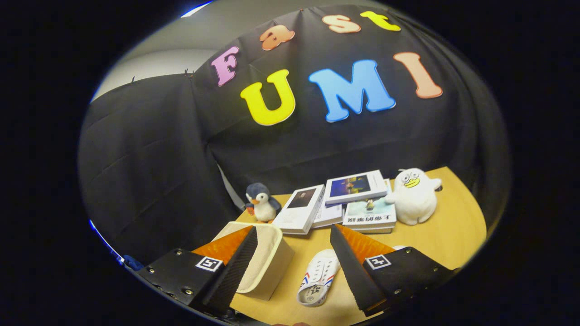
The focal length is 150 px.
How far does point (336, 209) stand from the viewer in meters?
0.510

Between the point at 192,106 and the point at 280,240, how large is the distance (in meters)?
1.332

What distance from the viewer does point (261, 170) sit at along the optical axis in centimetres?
101.6

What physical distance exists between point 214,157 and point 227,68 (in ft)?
2.762

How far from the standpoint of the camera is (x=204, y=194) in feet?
3.334

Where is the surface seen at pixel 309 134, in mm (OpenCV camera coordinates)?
(77, -213, 777)

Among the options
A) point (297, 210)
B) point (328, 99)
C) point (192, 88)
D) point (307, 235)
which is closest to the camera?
point (307, 235)

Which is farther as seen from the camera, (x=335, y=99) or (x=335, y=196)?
(x=335, y=99)

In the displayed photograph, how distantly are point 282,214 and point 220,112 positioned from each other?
0.902 m

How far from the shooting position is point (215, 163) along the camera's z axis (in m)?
1.159

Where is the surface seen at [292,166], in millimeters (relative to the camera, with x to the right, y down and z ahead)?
(-17, -17, 914)

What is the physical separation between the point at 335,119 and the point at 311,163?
0.317 m

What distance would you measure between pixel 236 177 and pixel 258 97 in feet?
2.399

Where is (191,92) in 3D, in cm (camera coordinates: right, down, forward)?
(-91.3, -78.0, 90.7)

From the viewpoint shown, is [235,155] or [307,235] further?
[235,155]

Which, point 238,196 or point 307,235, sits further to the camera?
point 238,196

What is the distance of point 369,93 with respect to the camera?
21.61 inches

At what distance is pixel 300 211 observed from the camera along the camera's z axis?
558mm

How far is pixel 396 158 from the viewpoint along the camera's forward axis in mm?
654

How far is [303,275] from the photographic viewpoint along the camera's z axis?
336mm

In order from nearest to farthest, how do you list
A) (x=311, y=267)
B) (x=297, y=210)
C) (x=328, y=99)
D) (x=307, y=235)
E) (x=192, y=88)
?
(x=311, y=267) → (x=307, y=235) → (x=297, y=210) → (x=328, y=99) → (x=192, y=88)

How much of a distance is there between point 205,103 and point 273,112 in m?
0.638

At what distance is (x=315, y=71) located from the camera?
1.930 feet
